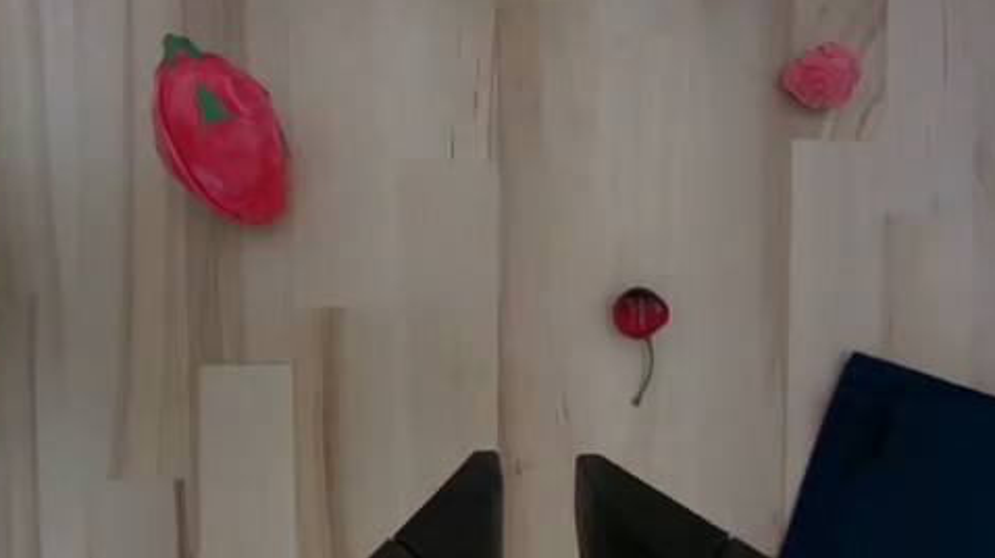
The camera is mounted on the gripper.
### How much should the end effector move right or left, up or down, and forward or back to get to the large red strawberry-like fruit seen at (x=215, y=123)?
[1] 11.0 cm left, 5.7 cm down, 17.3 cm forward [2] 11.0 cm left, 5.7 cm up, 17.3 cm forward [3] 11.0 cm right, 5.7 cm down, 17.3 cm forward [4] 11.0 cm right, 5.7 cm up, 17.3 cm forward
[2]

### Where is the dark blue cloth seen at (x=927, y=488) left-right relative to the gripper fingers, and how far?
[1] 20.1 cm right [2] 20.1 cm left
[1]

### What forward advance puts the fingertips level with the dark blue cloth seen at (x=927, y=488)?
[1] 8.4 cm [2] 18.2 cm
[2]

